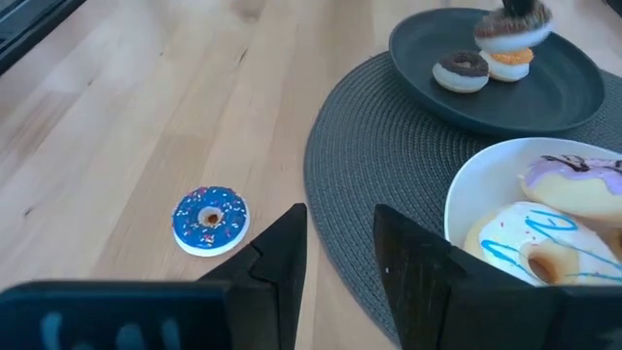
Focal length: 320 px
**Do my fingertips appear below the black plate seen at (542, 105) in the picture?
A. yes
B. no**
A.

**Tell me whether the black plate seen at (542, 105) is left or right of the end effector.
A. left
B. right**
B.

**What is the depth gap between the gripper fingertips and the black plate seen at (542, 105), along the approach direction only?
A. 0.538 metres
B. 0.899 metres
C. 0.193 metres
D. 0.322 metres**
C.

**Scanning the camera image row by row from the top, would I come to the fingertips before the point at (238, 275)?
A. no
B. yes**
B.

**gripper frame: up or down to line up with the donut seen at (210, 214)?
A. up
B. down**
B.

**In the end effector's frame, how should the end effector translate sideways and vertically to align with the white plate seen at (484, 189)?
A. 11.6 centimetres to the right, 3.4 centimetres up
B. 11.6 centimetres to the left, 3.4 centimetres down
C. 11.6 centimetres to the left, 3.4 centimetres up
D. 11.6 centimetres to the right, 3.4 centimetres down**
D.

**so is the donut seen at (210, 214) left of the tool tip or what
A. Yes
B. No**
A.

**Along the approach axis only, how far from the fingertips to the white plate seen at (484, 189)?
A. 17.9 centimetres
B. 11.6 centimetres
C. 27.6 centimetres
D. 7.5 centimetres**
B.

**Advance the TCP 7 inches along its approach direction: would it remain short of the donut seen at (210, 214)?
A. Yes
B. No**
B.

